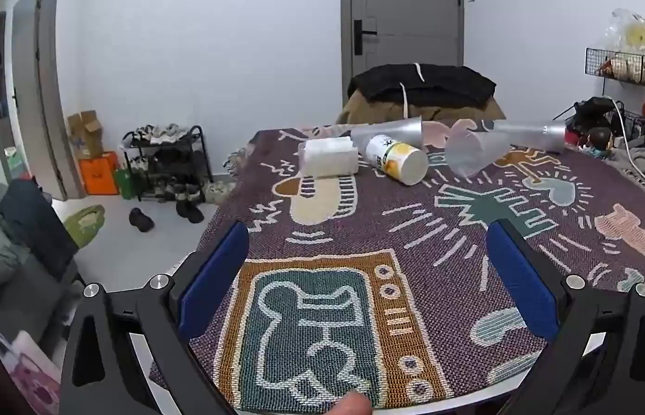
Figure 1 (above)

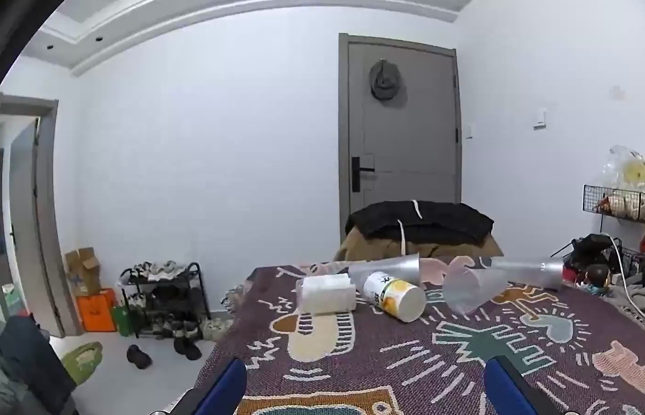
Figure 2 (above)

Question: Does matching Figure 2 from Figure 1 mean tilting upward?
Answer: Yes

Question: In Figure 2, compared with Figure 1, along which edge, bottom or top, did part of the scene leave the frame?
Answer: Bottom

